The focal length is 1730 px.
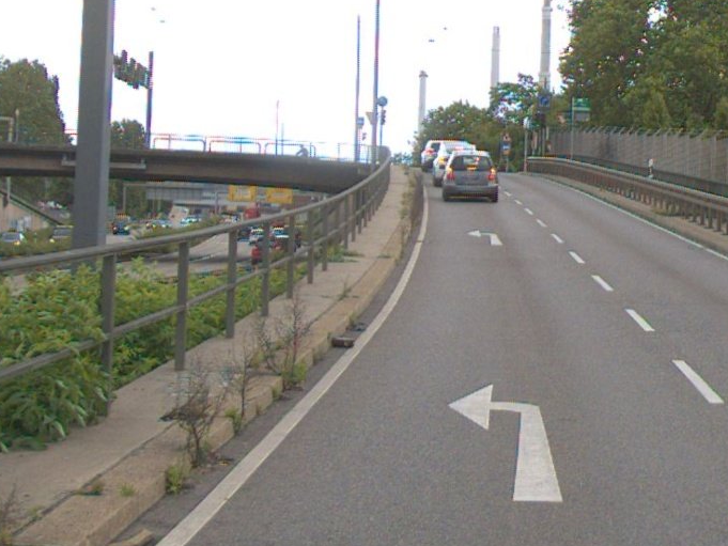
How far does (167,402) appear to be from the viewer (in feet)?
37.9

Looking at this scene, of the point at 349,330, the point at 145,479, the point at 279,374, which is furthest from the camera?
the point at 349,330

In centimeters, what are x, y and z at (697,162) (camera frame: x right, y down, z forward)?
(972, -305, 4979)

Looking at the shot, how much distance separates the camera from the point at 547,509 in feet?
28.2

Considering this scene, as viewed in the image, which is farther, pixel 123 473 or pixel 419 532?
pixel 123 473

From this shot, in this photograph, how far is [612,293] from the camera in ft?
79.6

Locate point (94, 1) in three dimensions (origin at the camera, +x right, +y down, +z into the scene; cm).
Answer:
(-262, -254, 1737)

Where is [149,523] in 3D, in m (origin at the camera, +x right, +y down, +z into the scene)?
(-0.98, 1.10, 8.23)

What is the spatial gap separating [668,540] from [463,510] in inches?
44.2

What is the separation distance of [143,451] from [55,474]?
814 millimetres

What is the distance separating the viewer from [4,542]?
282 inches

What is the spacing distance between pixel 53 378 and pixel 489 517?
287cm

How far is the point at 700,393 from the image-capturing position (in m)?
13.4

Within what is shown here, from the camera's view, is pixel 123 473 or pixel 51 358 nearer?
pixel 123 473

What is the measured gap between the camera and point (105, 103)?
17.3m

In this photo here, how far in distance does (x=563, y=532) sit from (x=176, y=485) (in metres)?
2.07

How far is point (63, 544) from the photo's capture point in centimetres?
721

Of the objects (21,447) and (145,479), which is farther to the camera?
(21,447)

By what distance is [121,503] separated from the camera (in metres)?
8.12

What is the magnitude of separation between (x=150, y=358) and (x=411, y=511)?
706cm

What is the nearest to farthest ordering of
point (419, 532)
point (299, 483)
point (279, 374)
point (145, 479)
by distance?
1. point (419, 532)
2. point (145, 479)
3. point (299, 483)
4. point (279, 374)

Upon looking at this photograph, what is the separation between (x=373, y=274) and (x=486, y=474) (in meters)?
16.1

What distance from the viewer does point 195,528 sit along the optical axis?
8076 mm
